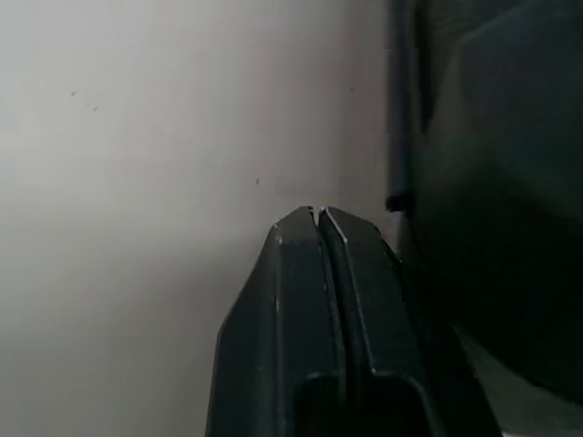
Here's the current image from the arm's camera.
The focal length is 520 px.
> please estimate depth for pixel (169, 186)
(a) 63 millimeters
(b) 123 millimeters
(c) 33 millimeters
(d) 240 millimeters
b
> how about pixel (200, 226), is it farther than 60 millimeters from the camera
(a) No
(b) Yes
b
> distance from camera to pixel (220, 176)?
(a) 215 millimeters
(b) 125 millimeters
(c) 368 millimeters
b
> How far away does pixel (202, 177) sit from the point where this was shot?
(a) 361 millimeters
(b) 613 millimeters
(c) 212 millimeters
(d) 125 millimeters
d
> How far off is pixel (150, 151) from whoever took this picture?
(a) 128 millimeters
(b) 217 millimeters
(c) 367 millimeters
a
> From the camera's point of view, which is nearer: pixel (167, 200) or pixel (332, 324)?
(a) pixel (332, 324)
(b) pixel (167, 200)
a
